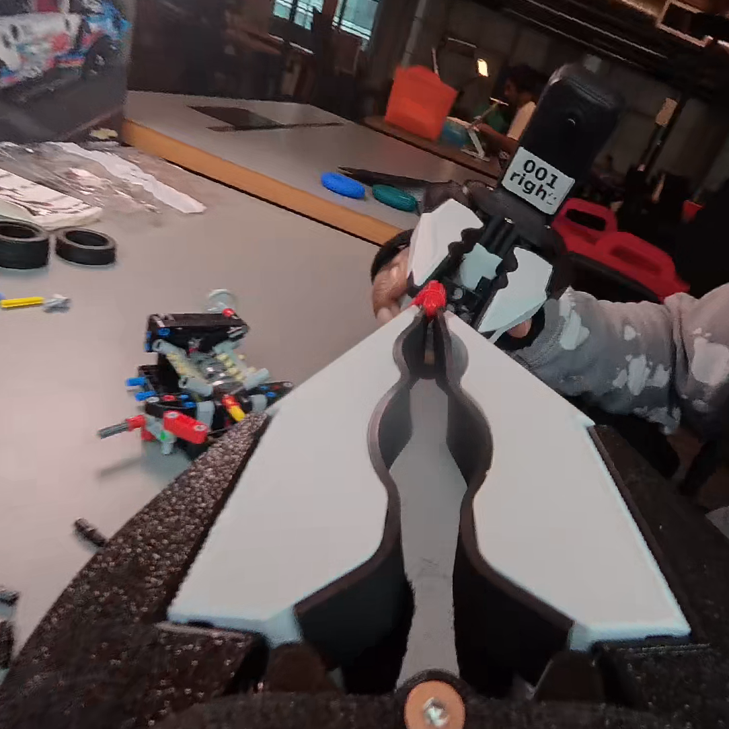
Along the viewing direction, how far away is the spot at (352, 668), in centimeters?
Somewhere near 22.5 cm.
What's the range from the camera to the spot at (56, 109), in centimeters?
Maybe 65.3 cm.
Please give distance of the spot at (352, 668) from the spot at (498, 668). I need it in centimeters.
Around 6.7 cm, point to point.
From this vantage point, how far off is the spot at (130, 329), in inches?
About 15.9 in.
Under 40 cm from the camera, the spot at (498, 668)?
Yes
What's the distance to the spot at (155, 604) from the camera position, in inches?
It's 2.7 in away.
